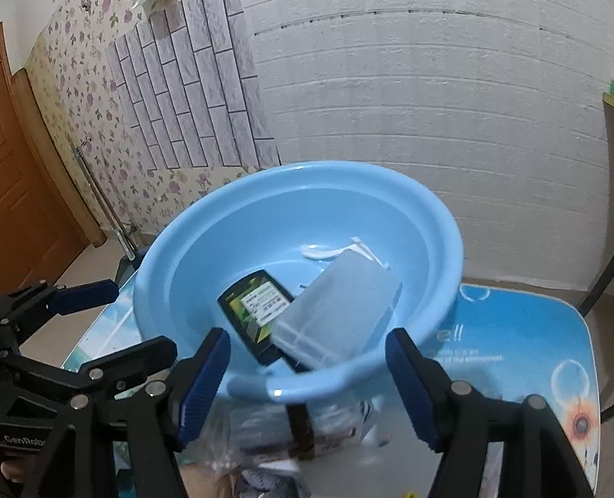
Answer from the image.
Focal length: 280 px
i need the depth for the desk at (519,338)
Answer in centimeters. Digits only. 19.5
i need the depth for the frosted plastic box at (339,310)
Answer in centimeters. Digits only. 21.2
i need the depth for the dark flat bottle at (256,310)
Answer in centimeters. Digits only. 24.6
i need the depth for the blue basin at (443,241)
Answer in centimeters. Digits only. 18.0
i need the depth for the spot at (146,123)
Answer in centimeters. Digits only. 87.8
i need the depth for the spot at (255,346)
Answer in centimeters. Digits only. 22.0
